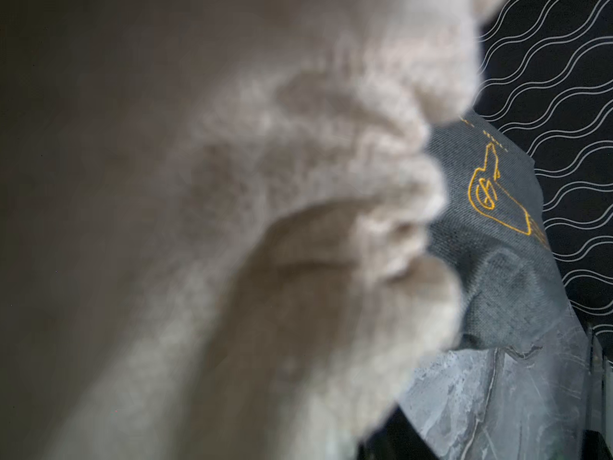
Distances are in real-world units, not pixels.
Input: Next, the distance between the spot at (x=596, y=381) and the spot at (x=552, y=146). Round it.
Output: Estimated: 0.31 m.
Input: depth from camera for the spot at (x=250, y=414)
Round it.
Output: Approximately 0.05 m.
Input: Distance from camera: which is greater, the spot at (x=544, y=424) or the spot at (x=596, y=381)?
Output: It would be the spot at (x=596, y=381).
